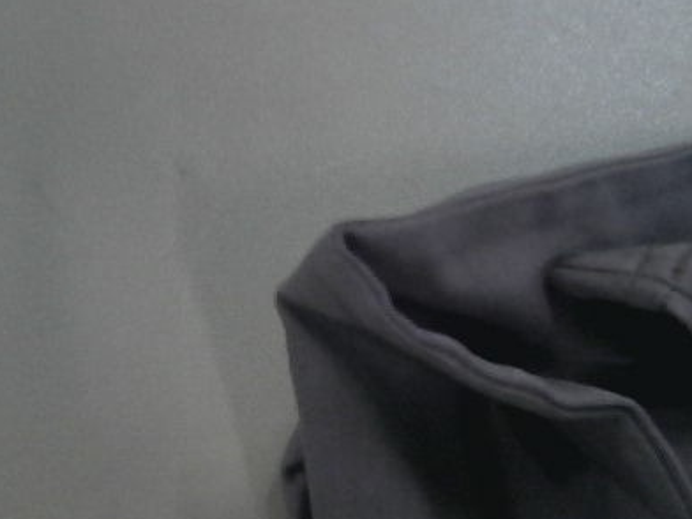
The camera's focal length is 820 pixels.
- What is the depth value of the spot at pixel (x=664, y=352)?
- Estimated at 17.3 cm.
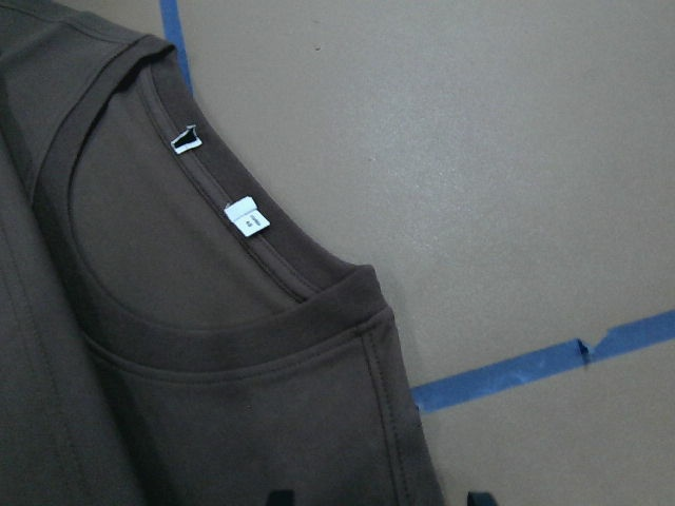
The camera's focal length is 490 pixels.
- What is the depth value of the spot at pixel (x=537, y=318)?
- Estimated at 18.5 cm.
